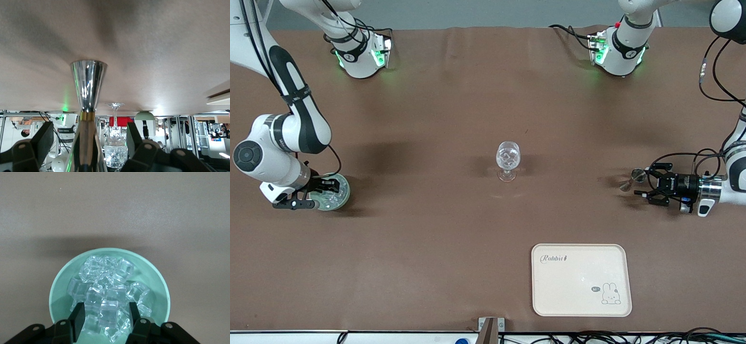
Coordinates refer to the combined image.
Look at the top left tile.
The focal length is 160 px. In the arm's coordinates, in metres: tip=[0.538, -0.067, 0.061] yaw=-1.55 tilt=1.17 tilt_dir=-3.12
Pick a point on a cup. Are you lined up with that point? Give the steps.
Cup: pixel (88, 85)
Going straight down, the gripper lands at: (89, 69)
Offset right in the image ~ -0.001 m
Offset up in the image ~ 0.015 m (measured parallel to the ground, though from here the point appears below the landing spot)
Image right, in the arm's axes = (cos(yaw), sin(yaw)) = (cos(-1.55), sin(-1.55)) = (0.021, -1.000)
Image up, in the arm's axes = (-sin(yaw), cos(yaw)) = (1.000, 0.021)
Move = offset right * image right + offset up * image up = -0.001 * (0.021, -1.000) + 0.015 * (1.000, 0.021) = (0.015, 0.001) m
Target = tip + move = (0.538, -0.067) + (0.015, 0.001) = (0.553, -0.066) m
Distance to move = sqrt(0.015**2 + 0.001**2) = 0.015 m
Lined up (within 0.02 m)? 0.015 < 0.02, so yes
